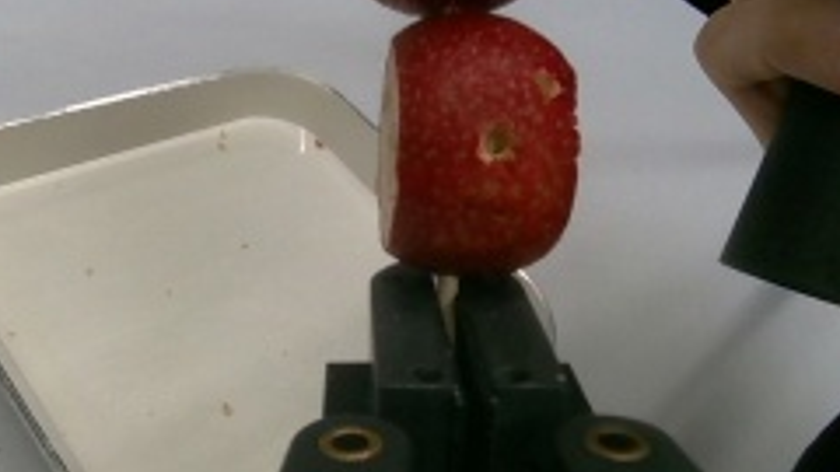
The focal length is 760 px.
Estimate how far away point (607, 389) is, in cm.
24.8
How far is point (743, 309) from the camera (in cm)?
29.8
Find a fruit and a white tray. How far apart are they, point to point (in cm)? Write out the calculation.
Fruit: pixel (477, 180), depth: about 9.0 cm
White tray: pixel (141, 225), depth: about 23.3 cm
Difference in the image plane: about 8.1 cm
Depth difference = 23.3 - 9.0 = 14.3 cm
Total distance = sqrt(difference in the image plane^2 + depth difference^2) = sqrt(8.1^2 + 14.3^2) = 16.4 cm
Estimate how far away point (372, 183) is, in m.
0.274
